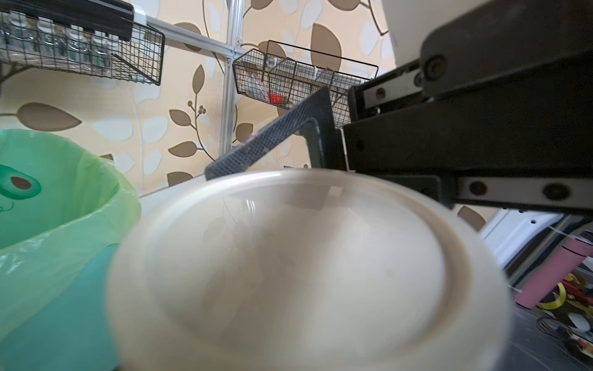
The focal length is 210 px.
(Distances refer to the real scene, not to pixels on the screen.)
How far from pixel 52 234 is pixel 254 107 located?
27.61 inches

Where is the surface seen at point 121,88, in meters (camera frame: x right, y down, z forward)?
(-0.410, -0.212, 0.483)

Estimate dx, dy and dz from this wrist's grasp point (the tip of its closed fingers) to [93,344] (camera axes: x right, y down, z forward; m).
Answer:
(-0.205, 0.100, 0.112)

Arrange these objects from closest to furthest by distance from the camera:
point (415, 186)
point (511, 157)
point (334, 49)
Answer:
point (511, 157) < point (415, 186) < point (334, 49)

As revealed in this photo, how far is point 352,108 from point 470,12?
65 mm

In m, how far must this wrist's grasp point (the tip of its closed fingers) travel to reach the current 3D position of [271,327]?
0.043

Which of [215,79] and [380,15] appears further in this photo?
[215,79]

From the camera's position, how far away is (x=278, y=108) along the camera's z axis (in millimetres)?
732

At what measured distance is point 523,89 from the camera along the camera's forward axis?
0.228 feet

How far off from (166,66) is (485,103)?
0.691 metres

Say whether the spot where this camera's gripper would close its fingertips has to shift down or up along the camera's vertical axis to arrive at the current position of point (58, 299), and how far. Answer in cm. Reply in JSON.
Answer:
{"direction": "down", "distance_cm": 3.2}

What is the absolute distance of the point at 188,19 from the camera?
0.560 metres

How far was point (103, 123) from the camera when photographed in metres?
0.476

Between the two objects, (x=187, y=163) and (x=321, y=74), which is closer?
(x=321, y=74)

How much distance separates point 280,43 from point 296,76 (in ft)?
0.486

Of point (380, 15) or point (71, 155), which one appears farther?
point (380, 15)

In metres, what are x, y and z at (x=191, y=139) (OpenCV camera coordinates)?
(-0.358, -0.146, 0.711)

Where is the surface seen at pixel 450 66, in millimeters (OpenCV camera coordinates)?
(58, -42, 77)

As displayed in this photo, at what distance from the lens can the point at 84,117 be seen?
44.2 cm

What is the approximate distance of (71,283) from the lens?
15.1 centimetres

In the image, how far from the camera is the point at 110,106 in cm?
47.6

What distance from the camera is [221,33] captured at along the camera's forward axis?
2.189 ft

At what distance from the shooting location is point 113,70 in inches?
13.58

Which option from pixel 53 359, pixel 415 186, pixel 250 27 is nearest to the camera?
pixel 415 186

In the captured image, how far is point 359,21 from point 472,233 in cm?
64.6

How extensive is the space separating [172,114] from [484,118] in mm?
720

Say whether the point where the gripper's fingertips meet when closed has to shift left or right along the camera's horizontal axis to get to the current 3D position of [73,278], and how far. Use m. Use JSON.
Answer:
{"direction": "left", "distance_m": 0.164}
